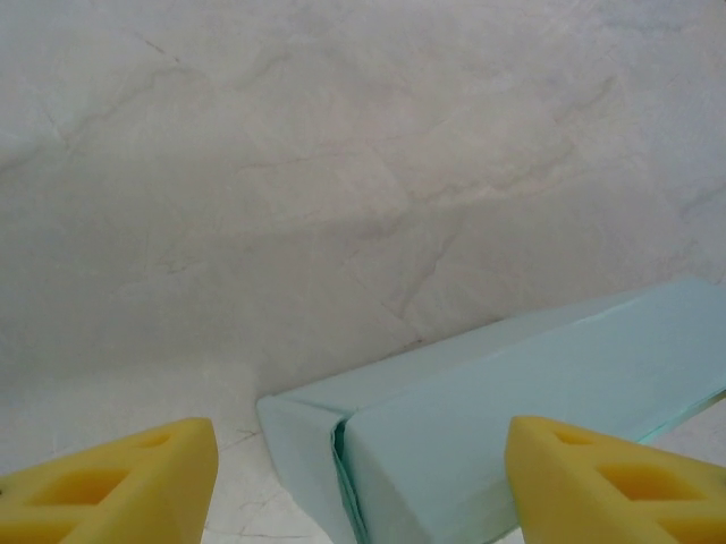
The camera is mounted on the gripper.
how far is the box located at 533,385 in front of gripper along the direction its pointing
Give it in centimeters. Just the number.

2.3

From the wrist camera, does the box located at 533,385 show up left or right of the gripper?

right

